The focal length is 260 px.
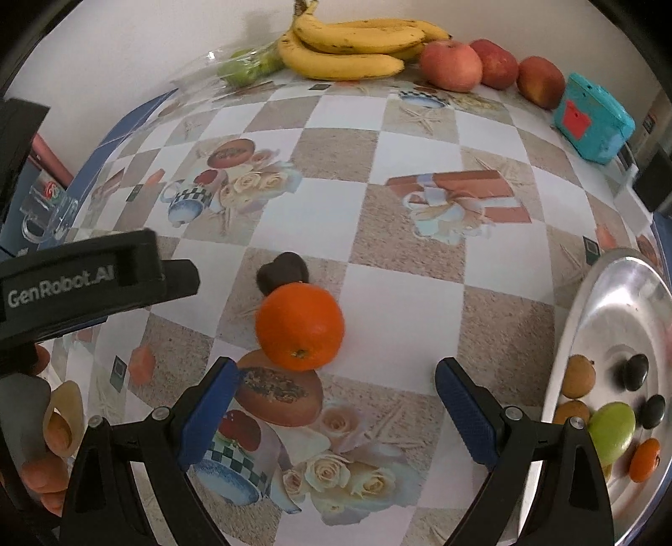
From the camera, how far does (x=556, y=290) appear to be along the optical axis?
0.387 ft

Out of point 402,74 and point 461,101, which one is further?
point 402,74

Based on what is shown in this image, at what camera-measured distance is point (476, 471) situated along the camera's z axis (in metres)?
0.093

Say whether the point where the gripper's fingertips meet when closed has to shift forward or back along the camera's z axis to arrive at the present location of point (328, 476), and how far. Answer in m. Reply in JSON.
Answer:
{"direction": "back", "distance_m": 0.025}

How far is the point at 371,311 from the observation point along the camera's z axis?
0.434 feet

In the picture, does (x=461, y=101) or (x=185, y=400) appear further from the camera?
(x=461, y=101)

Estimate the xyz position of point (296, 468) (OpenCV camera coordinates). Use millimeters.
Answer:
(-20, 92, 107)

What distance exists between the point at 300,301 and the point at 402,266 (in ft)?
0.211

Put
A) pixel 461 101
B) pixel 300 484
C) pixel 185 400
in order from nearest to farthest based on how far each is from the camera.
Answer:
pixel 185 400
pixel 300 484
pixel 461 101

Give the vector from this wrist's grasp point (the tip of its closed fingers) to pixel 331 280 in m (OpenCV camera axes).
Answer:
(-0.003, -0.041, 0.012)

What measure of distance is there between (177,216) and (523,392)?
10.79 inches

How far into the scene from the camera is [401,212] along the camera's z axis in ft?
0.493

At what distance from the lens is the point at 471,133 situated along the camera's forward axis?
6.68 inches

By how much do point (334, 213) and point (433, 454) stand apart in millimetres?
148

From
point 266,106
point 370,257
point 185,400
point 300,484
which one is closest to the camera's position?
point 185,400

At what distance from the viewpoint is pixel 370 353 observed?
12.5 cm

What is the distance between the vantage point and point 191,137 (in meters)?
0.227

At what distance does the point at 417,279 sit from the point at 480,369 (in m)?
0.060

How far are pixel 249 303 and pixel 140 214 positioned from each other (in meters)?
0.175

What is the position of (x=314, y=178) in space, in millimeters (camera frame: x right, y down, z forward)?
(-14, -78, 170)

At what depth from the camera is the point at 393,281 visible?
13.6cm

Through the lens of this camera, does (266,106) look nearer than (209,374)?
No

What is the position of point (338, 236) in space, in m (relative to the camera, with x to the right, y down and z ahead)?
(0.002, -0.031, 0.151)

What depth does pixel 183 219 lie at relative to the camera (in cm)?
17.9

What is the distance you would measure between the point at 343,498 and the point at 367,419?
4.6cm

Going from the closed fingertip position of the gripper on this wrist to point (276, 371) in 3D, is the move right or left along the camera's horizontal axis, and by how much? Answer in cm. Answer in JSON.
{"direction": "left", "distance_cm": 3.1}

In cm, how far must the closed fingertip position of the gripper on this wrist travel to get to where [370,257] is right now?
5.9
